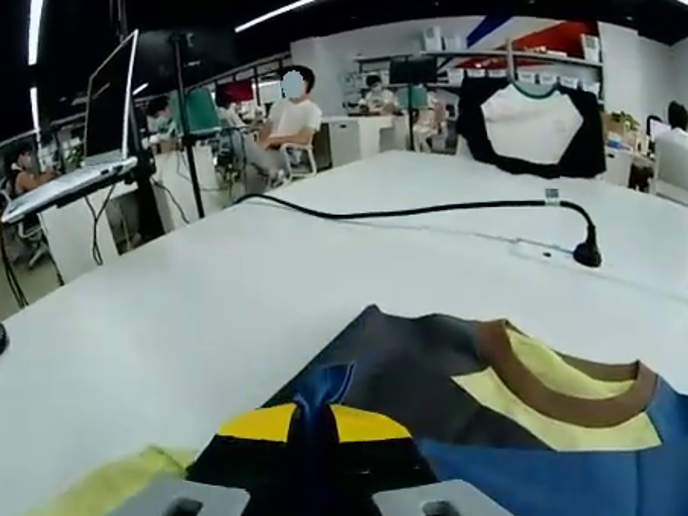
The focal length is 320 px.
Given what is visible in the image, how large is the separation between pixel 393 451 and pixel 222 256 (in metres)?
0.32

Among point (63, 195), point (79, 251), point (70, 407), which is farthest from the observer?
point (79, 251)

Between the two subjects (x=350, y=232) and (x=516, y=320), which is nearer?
(x=516, y=320)

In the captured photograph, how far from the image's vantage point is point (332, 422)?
9.5cm

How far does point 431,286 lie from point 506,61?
515.7 cm

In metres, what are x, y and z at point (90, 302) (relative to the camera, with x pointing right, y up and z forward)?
(-0.278, -0.049, 0.271)

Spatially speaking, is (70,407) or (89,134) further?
(89,134)

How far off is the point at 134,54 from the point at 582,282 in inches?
27.99

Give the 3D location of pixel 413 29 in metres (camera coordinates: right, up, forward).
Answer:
(1.275, 3.858, 4.360)

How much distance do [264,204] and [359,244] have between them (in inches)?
9.54

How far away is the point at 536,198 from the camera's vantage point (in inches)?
19.71

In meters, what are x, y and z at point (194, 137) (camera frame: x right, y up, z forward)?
(-0.808, 0.666, 1.531)

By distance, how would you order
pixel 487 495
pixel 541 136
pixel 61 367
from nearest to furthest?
pixel 487 495 → pixel 61 367 → pixel 541 136

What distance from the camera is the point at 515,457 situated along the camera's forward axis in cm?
11.8

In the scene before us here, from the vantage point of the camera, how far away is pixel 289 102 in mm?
2190

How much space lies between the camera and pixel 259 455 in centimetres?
7.0

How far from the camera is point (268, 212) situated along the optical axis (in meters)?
0.49

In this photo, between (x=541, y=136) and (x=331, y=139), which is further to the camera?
(x=331, y=139)

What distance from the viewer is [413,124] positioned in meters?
3.50

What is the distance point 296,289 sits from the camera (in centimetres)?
28.0

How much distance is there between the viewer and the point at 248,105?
4.45m

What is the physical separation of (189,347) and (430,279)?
21.1 cm

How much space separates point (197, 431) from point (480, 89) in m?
1.07
